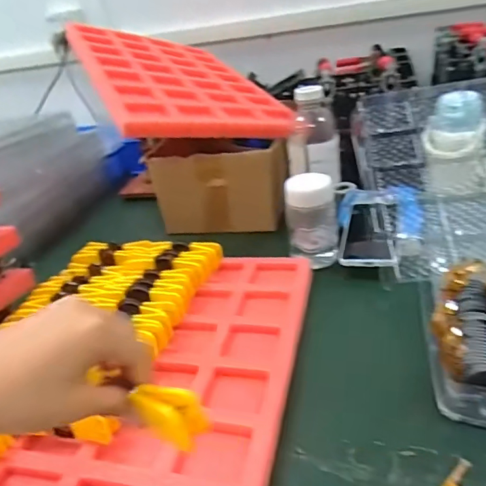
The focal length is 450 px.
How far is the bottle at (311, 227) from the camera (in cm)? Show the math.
Opposite edges: (307, 173), (314, 269)
Real size ≈ 14.3 cm
Size in the image = sqrt((314 - 307)^2 + (269 - 173)^2) = 96 px
Distance from the camera = focal length * real size / size in the image = 450 * 14.3 / 96 = 67.0 cm
